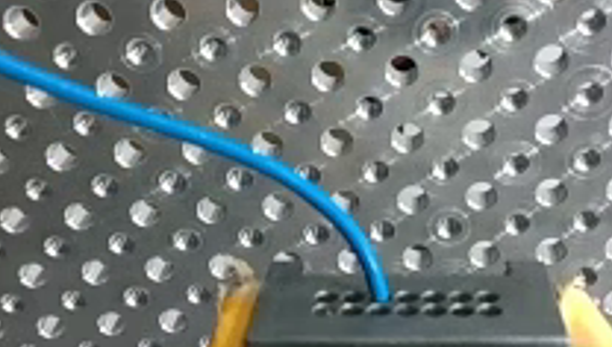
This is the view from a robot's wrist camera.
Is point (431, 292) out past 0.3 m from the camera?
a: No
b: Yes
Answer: a
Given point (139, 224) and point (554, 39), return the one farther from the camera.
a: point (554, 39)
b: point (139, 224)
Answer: b
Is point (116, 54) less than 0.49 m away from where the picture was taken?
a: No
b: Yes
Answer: b
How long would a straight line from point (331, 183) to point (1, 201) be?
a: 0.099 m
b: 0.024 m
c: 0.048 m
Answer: a
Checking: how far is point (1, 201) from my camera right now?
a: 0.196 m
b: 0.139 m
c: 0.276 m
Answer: c
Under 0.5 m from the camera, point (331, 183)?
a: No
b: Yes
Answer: b
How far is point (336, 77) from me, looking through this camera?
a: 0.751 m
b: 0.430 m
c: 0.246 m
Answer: c
